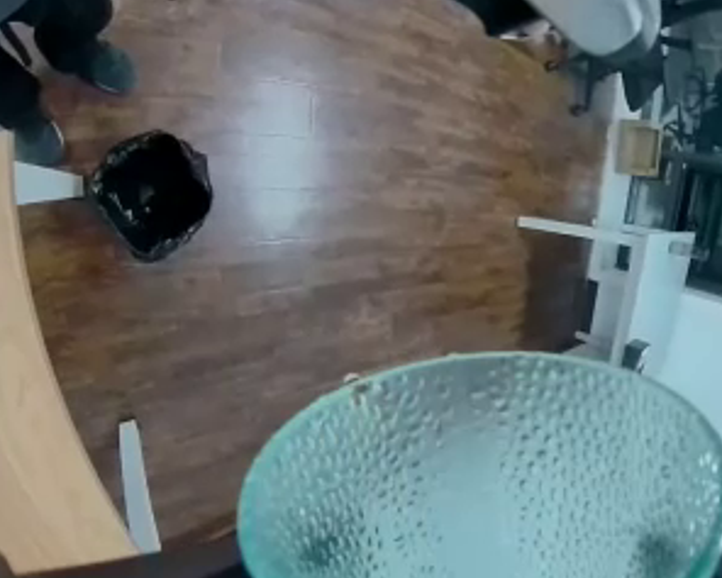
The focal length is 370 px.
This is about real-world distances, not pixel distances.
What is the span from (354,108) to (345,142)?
130 millimetres

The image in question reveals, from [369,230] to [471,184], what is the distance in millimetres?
577

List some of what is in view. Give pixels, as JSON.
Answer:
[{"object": "cup", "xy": [484, 532]}]

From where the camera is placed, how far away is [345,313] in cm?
150.2

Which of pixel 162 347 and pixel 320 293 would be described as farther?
pixel 320 293

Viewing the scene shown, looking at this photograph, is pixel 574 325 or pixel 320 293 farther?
pixel 574 325

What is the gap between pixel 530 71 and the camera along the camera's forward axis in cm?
168.5

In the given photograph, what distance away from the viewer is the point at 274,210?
4.259 ft

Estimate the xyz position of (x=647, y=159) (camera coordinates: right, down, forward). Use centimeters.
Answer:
(191.6, -100.9, 203.1)

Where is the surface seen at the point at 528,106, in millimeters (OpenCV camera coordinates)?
(807, -999, 1735)

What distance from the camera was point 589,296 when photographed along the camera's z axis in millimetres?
2434

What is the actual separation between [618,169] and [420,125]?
1744 mm

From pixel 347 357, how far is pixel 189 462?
2.353ft

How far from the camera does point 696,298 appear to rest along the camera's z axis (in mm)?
1696

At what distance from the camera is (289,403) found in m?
1.448

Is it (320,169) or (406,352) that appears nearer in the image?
(320,169)

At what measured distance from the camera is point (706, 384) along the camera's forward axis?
1.608 m

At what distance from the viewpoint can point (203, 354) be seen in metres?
1.267
